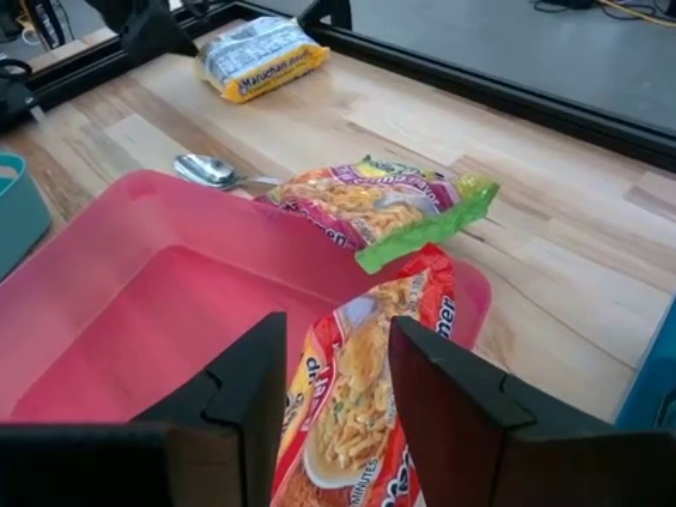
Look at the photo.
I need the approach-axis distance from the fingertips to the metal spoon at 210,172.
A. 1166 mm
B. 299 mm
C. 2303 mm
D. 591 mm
B. 299 mm

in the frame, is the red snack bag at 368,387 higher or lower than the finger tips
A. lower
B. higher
A. lower

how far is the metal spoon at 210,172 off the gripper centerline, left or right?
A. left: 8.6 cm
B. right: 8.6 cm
A. left: 8.6 cm

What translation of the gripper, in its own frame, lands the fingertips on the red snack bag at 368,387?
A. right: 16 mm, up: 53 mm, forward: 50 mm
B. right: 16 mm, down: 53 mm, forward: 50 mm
B. right: 16 mm, down: 53 mm, forward: 50 mm

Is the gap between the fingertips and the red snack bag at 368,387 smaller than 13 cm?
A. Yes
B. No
A. Yes

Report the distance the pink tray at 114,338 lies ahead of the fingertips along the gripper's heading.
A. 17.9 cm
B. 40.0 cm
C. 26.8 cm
A. 17.9 cm

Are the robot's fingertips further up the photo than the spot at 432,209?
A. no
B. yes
A. no

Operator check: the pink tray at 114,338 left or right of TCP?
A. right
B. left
B. left

